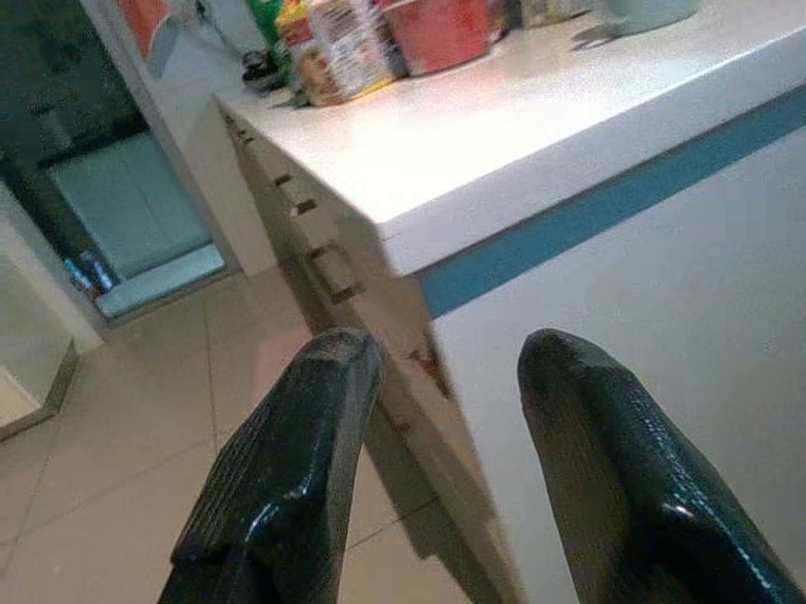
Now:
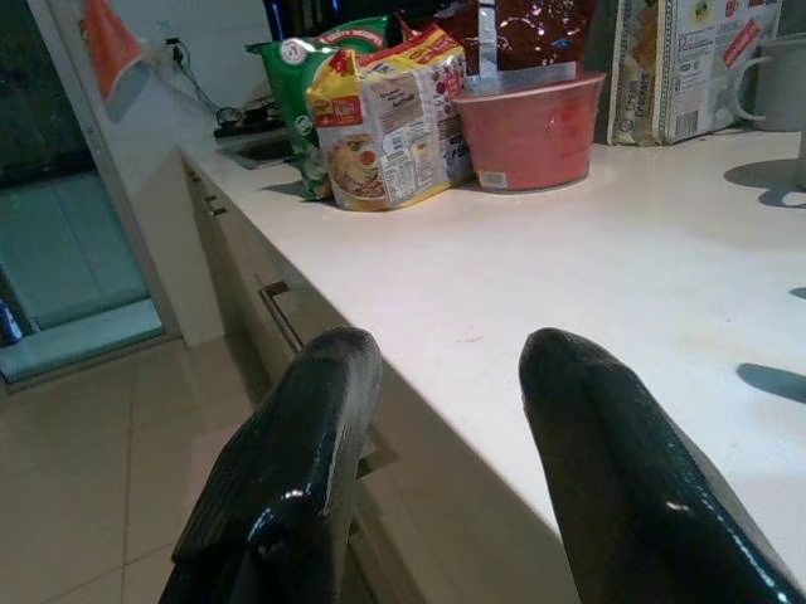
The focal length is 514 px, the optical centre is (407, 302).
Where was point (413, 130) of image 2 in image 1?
[355, 37]
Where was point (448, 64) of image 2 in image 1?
out of view
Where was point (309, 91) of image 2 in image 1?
[278, 19]
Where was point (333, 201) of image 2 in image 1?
[310, 103]
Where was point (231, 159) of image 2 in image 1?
[253, 94]
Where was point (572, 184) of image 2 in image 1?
[474, 61]
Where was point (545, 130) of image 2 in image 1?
[446, 20]
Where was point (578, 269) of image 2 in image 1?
[430, 107]
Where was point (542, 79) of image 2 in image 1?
out of view
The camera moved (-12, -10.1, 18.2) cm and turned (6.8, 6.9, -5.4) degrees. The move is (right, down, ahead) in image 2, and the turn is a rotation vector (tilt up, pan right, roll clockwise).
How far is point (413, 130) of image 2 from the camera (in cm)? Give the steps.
Same point in image 1: (355, 37)
Lens distortion: small
With the camera's turn undone = (355, 37) rotated by (-6.8, -6.9, 5.4) degrees = (318, 100)
Disparity in x = 318 - 413 = -95 px
Pixels from centre = 318 - 407 = -89 px
Depth = (focal length * move right - pixels from centre * move ahead) / disparity = (514 * (-12) - (-89) * 18.2) / (-95) = (-6168 - (-1619.8)) / (-95) = -4548.2 / (-95) = 47.9 cm
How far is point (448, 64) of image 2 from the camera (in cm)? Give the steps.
Same point in image 1: out of view, so can't triangulate
Depth: about 48.5 cm
